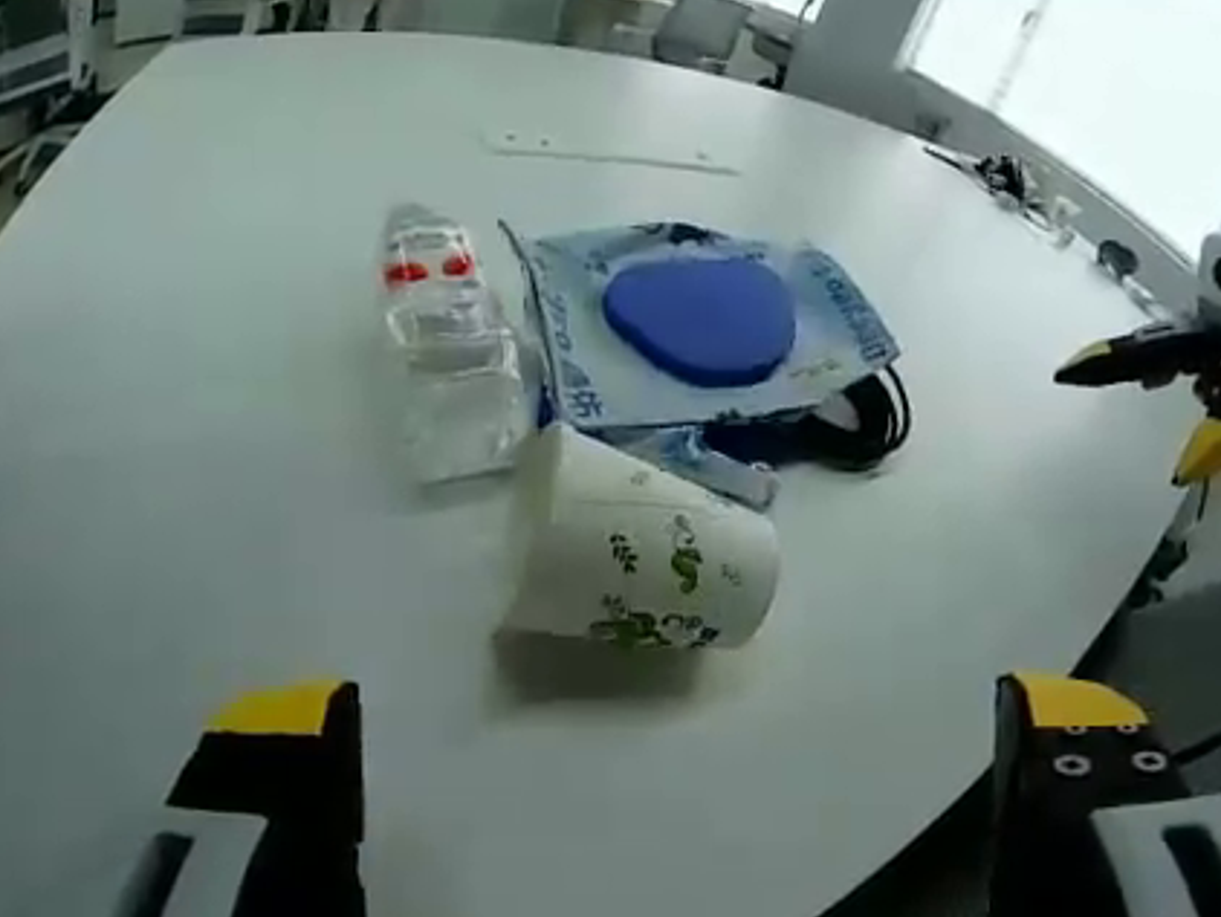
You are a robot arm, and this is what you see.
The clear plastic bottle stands 2.2 inches high.
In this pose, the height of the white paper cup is 2.5 inches.
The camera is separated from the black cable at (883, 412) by 14.2 inches.
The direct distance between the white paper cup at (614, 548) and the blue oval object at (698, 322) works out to 5.7 inches.
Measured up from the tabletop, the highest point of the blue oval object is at 2.1 inches.
